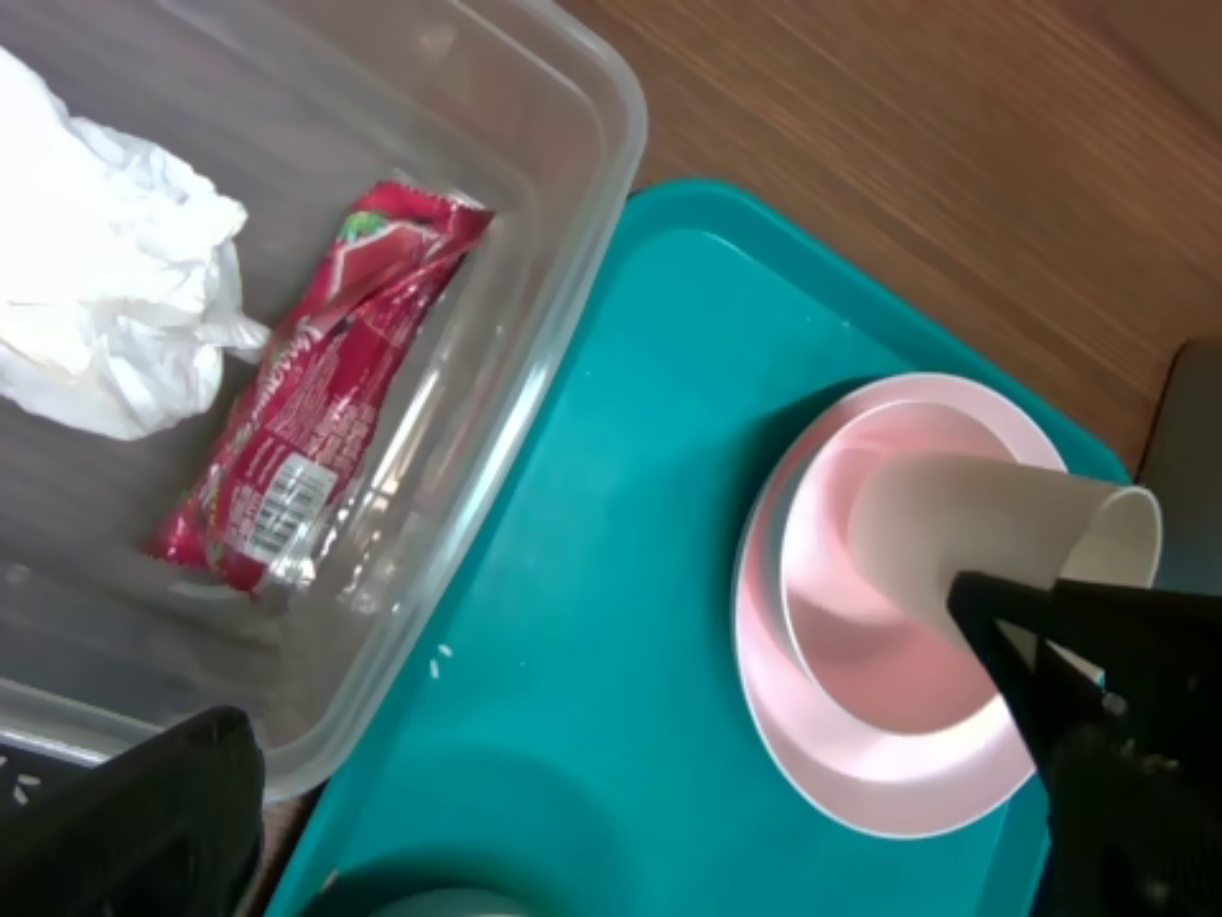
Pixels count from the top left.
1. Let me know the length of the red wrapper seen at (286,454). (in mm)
130 millimetres.
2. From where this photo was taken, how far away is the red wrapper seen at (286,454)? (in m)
0.242 metres.
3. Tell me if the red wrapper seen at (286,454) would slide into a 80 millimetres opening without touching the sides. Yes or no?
Yes.
